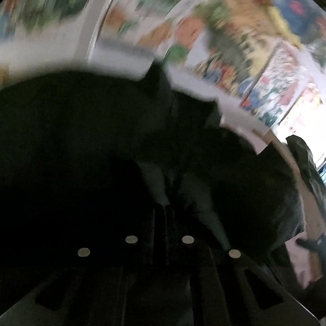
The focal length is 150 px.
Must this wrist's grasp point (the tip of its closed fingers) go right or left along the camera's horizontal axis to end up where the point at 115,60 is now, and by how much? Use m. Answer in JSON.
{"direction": "left", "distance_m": 0.124}

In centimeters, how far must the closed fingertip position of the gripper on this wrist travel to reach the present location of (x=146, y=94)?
21.9

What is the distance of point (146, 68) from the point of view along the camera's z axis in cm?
38.0

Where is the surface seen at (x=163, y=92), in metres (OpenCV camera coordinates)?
(0.002, -0.142, 0.283)

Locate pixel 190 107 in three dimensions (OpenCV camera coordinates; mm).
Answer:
(67, -134, 346)

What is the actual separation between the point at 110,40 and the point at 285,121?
33.79 inches

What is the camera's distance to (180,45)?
336 mm

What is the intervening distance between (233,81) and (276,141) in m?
0.334

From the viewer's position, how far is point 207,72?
42.0 centimetres

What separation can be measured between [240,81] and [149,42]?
1.130ft

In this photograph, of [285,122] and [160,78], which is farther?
[285,122]

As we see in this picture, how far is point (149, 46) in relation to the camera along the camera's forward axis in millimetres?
327

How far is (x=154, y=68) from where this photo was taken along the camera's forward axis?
28.3cm

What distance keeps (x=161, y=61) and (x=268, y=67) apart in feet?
1.353

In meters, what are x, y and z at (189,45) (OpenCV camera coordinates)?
(0.080, -0.342, 0.339)

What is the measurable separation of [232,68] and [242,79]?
0.061m

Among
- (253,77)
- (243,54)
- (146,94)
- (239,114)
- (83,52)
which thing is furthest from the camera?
(239,114)

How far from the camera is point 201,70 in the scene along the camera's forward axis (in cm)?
41.1

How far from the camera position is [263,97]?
499mm

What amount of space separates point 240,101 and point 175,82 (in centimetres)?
27.7

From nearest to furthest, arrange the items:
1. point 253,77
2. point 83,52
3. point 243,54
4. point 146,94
point 146,94 < point 83,52 < point 243,54 < point 253,77

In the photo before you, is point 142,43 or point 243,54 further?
point 243,54

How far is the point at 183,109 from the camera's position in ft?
1.111

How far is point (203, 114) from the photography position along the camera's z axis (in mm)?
340

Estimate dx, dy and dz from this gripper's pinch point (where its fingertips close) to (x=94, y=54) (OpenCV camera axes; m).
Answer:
(-0.181, -0.343, 0.184)

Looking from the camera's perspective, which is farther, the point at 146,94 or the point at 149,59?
the point at 149,59
